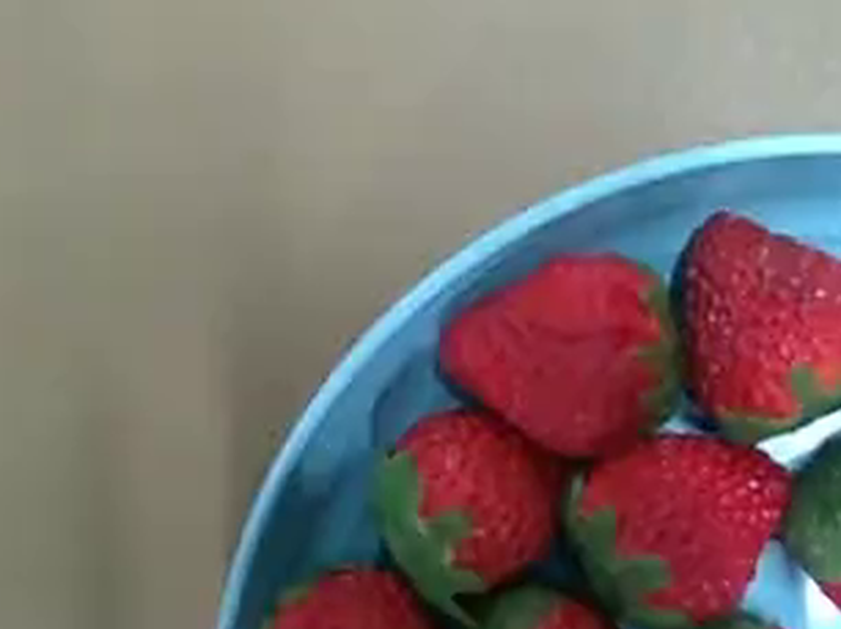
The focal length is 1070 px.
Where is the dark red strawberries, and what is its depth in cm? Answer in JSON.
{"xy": [702, 517], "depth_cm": 16.4}
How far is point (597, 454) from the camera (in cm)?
16.6
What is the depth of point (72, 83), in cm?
18.7
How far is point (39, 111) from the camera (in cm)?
18.8
